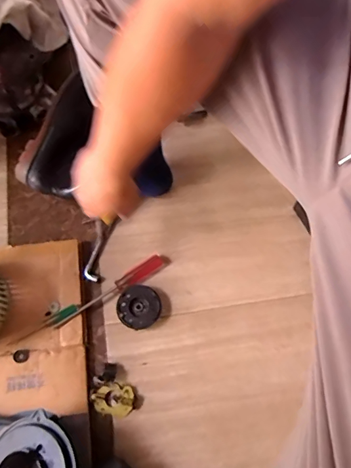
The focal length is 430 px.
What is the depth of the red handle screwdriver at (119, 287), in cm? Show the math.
Edges: (57, 328), (165, 256)
True span parallel to the image plane: about 21.1 cm
Apparent span = sqrt((165 - 57)^2 + (328 - 256)^2) = 130 px
Distance = focal length * true span / apparent span = 430 * 21.1 / 130 = 69.8 cm
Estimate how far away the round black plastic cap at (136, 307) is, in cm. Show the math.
Edges: (116, 307), (162, 307)
True span parallel to the image plane: about 7.4 cm
Apparent span = 162 - 116 = 46 px
Distance = focal length * true span / apparent span = 430 * 7.4 / 46 = 69.2 cm
